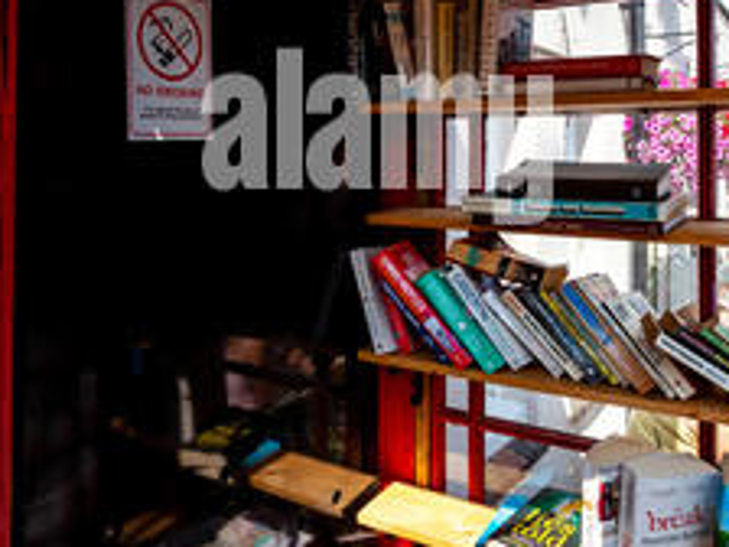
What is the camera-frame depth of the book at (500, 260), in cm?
187.0
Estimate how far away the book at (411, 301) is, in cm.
199.0
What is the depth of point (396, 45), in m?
2.028
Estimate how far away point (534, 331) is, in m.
1.791
